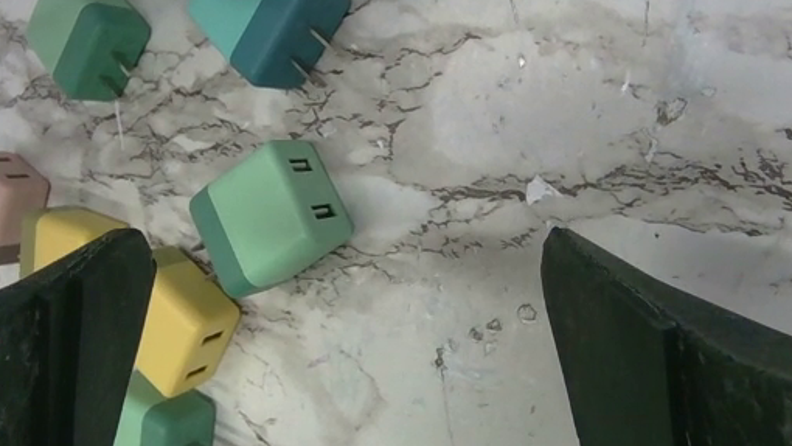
How far is the green plug at 86,33 from me, looking through this camera (millimetres)? Just the number.
Answer: 272
does the gripper's pointing line pass within 50 millimetres of the yellow plug at 191,317
Reply YES or NO.
Answer: NO.
Please estimate how far the yellow plug at 191,317 lies ahead of the gripper tips along its pointing axis. Use millimetres. Just the number.
Answer: 34
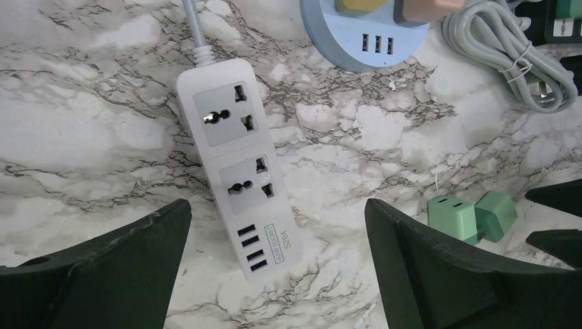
How far is the white power strip at 221,103 from me, looking through this camera (millimetres)? Just the number.
Answer: 184
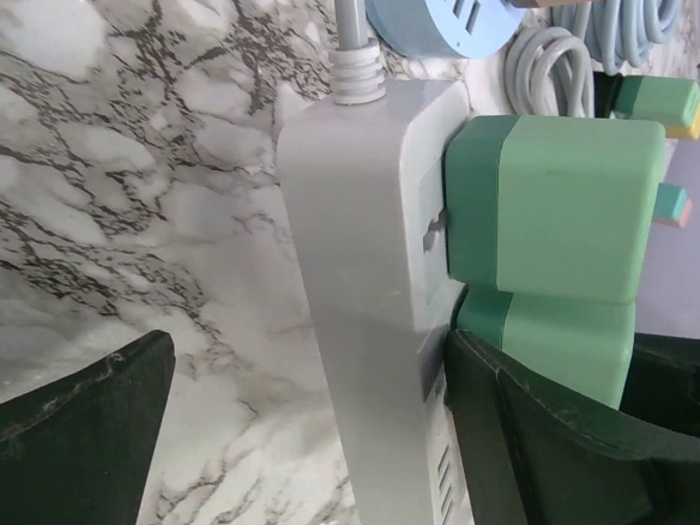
How far is the white power strip at 361,152 from me, looking through this camera (millimetres)? Just the number.
Answer: 106
